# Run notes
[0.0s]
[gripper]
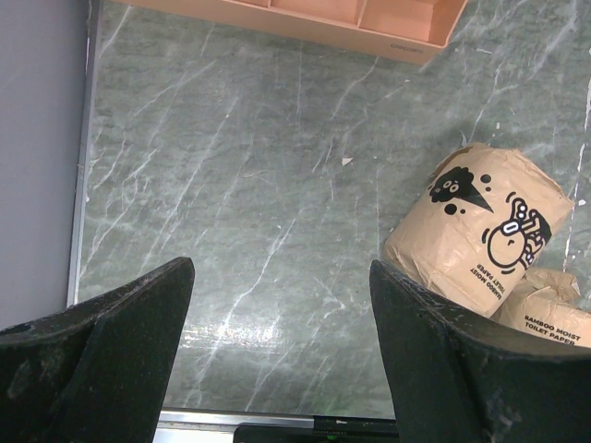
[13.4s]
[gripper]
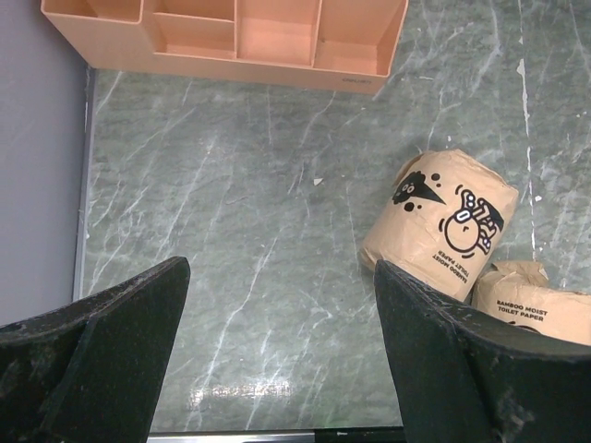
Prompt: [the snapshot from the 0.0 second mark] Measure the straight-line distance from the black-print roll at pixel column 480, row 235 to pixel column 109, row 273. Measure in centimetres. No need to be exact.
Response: Estimated: 33 centimeters.

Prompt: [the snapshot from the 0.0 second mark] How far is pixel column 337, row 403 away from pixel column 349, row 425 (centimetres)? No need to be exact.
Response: ~3 centimeters

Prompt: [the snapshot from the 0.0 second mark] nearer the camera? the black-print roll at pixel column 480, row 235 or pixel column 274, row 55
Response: The black-print roll at pixel column 480, row 235, it seems.

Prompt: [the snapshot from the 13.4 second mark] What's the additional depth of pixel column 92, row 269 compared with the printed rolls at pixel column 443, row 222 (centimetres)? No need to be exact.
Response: Around 7 centimeters, I think.

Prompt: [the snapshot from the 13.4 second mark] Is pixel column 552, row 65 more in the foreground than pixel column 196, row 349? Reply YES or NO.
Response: NO

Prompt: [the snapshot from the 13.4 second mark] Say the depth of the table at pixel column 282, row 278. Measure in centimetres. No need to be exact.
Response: It's 39 centimeters away.

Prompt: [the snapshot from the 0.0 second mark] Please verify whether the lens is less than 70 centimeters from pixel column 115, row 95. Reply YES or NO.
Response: YES

